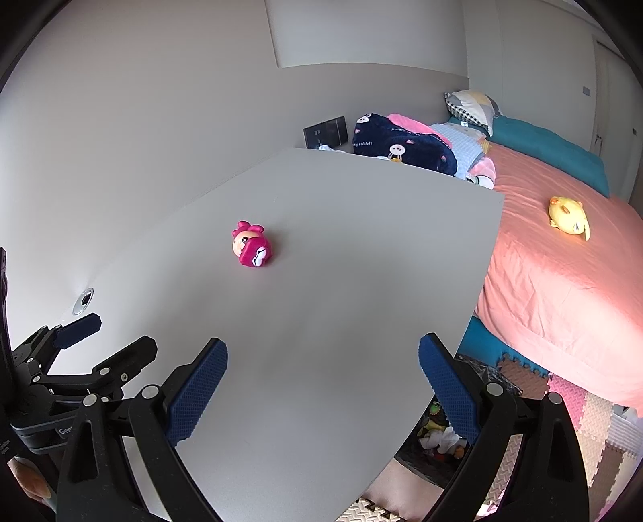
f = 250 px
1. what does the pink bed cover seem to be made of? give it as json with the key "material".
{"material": "fabric"}
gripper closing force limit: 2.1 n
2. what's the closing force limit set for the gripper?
2.1 n
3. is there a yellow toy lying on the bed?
yes, there is
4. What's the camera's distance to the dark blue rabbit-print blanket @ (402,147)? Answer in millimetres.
Approx. 547 mm.
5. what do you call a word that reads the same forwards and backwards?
it's called a palindrome.
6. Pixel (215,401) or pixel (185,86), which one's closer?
Pixel (215,401).
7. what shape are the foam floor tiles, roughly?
they're roughly square, with interlocking jagged edges.
